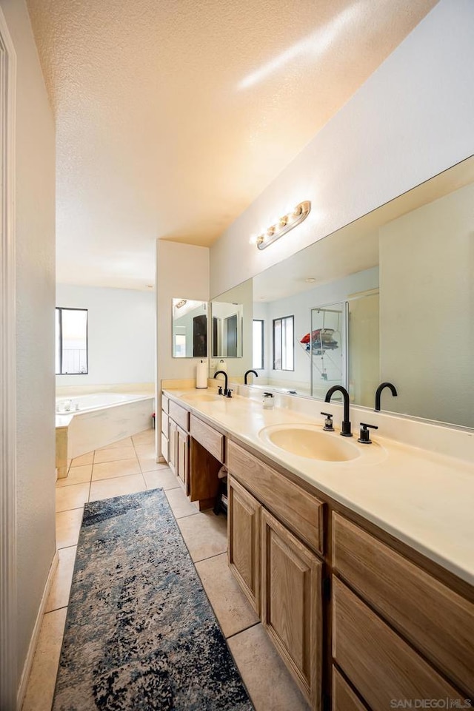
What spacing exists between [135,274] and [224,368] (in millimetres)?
2516

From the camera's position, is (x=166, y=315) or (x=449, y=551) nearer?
(x=449, y=551)

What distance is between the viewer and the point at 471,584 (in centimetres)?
45

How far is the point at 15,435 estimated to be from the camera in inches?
35.2

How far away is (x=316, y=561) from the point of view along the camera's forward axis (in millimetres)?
786

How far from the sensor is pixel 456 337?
0.96m

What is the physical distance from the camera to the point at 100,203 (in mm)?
2256

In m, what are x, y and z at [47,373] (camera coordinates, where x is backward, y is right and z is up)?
(-1.36, -0.99, -0.10)

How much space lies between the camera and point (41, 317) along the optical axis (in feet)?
4.10

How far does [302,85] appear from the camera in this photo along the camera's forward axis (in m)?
1.25

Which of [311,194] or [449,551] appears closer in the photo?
[449,551]

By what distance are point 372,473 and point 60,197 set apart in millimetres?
2887

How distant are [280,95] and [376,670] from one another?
7.05 ft

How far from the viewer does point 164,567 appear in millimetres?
1510

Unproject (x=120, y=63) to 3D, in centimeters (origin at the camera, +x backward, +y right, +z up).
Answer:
(-117, -52, 131)

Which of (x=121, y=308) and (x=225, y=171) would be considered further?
(x=121, y=308)

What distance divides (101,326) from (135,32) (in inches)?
173

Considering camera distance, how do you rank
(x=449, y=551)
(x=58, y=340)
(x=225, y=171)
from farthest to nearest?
1. (x=58, y=340)
2. (x=225, y=171)
3. (x=449, y=551)

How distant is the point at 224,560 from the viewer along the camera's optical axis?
158 cm

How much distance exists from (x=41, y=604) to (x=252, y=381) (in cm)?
175

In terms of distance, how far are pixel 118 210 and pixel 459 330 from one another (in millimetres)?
2667

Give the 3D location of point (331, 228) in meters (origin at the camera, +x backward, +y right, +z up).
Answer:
(-1.43, 0.52, 0.70)

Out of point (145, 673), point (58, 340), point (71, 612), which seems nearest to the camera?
point (145, 673)
